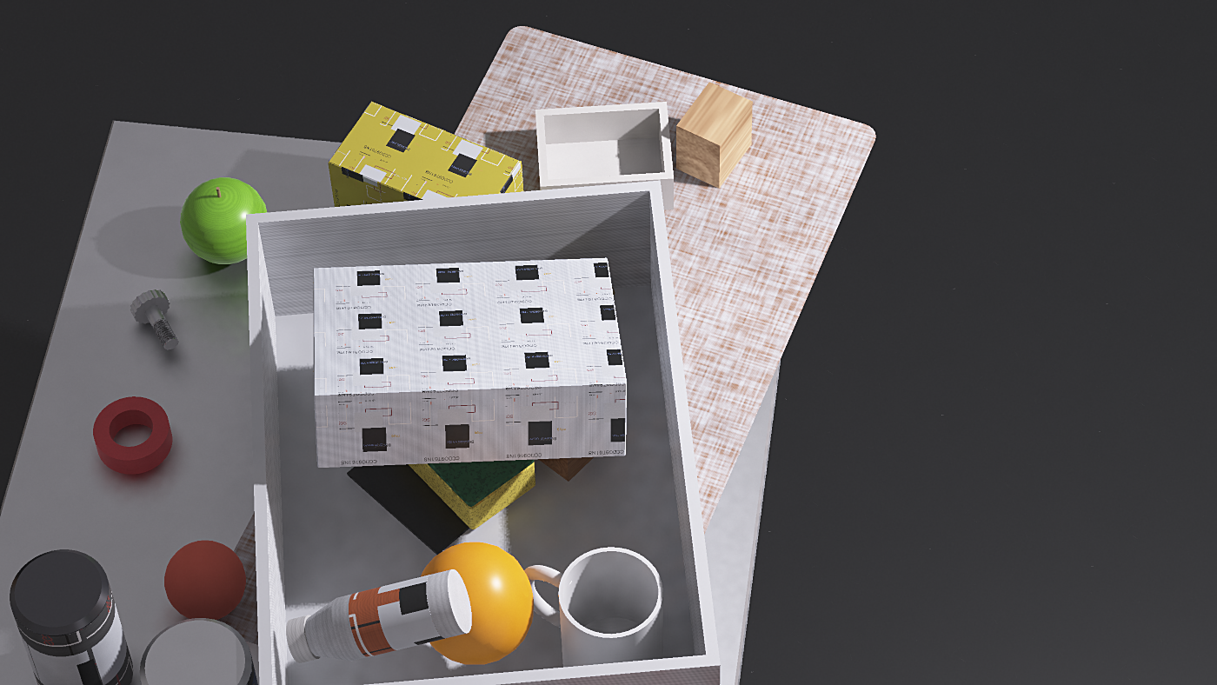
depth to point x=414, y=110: 3.37m
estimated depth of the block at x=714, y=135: 2.38m
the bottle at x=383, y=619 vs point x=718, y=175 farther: point x=718, y=175
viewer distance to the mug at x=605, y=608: 2.18m
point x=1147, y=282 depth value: 3.22m
